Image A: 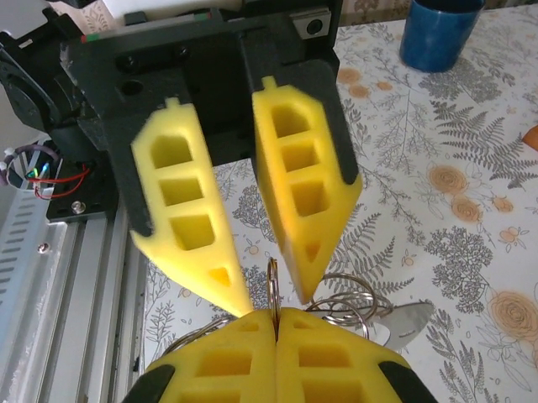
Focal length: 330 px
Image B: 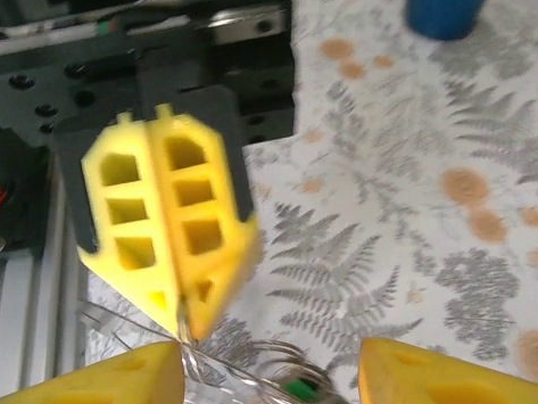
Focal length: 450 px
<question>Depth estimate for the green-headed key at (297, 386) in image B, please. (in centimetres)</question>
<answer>29.3 cm</answer>
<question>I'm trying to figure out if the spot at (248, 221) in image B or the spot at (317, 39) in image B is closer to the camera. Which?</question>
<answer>the spot at (248, 221) in image B</answer>
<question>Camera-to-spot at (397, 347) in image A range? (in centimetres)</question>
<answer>25.7 cm</answer>
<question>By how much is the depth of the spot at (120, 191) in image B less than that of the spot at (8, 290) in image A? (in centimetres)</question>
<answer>17.8 cm</answer>
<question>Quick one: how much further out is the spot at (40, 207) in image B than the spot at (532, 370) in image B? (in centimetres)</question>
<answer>8.3 cm</answer>
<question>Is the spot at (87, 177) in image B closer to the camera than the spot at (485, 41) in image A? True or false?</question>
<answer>true</answer>
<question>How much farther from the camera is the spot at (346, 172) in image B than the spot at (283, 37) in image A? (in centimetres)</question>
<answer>29.1 cm</answer>
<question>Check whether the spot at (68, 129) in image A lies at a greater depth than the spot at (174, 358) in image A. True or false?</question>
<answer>true</answer>
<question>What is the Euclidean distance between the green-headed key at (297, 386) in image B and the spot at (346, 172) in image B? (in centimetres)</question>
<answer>18.7 cm</answer>
